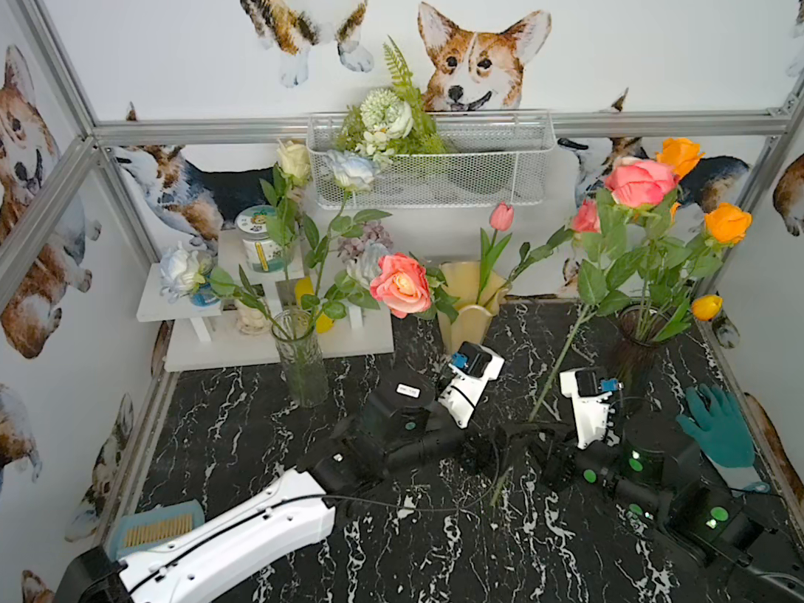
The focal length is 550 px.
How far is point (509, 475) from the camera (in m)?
0.974
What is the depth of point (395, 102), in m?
0.808
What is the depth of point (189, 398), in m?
1.089
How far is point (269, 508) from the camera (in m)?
0.503
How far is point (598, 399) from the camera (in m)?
0.636
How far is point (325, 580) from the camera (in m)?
0.862
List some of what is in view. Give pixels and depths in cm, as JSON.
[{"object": "pink tulip", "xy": [500, 217], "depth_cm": 90.5}, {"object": "orange tulip", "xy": [705, 308], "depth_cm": 80.7}, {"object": "white tiered shelf", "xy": [260, 298], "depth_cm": 109.7}, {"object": "clear jar green lid", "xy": [260, 250], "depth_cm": 93.4}, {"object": "clear ribbed glass vase", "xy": [307, 380], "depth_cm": 101.1}, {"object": "small glass jar under shelf", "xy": [248, 322], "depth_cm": 118.0}]
